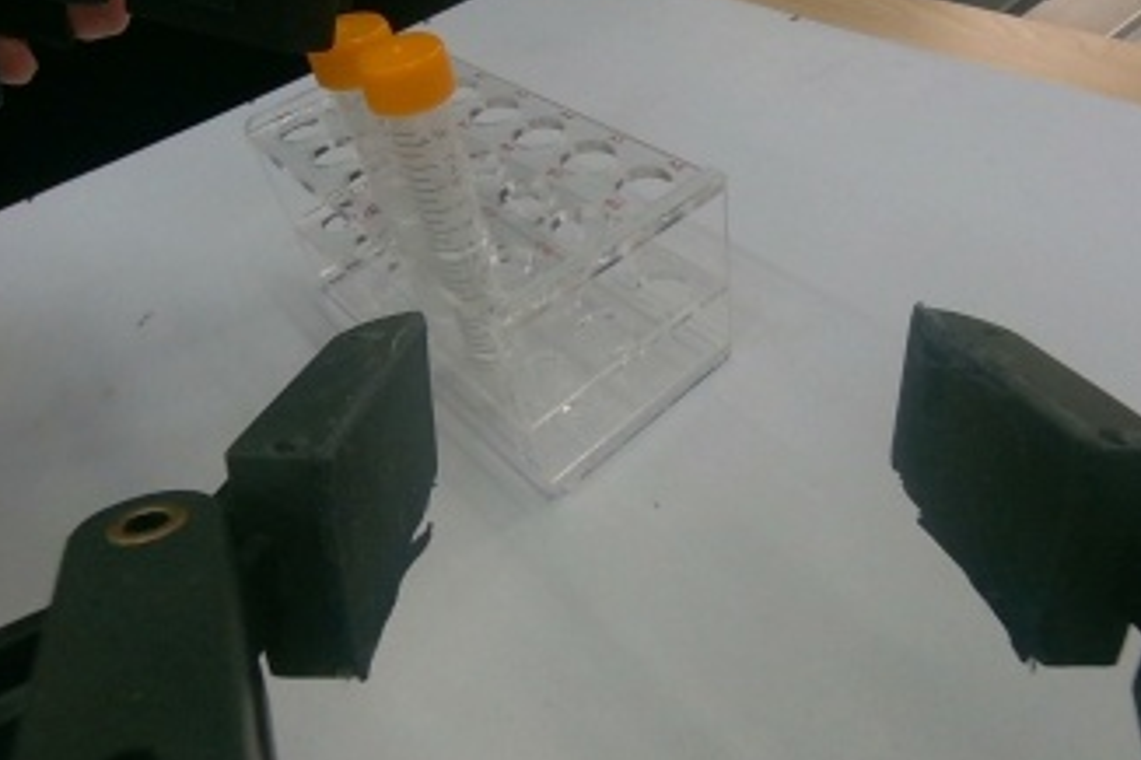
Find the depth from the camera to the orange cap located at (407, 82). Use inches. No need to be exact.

About 7 inches from the camera.

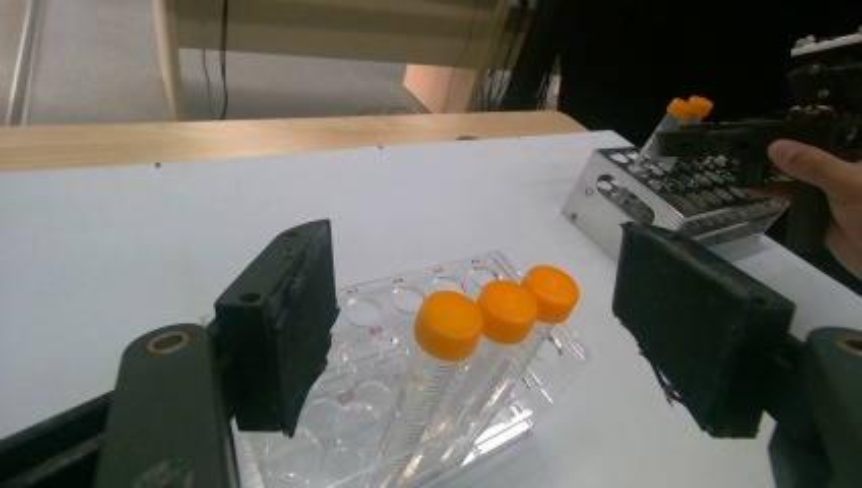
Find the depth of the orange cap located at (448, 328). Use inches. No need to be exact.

About 5 inches from the camera.

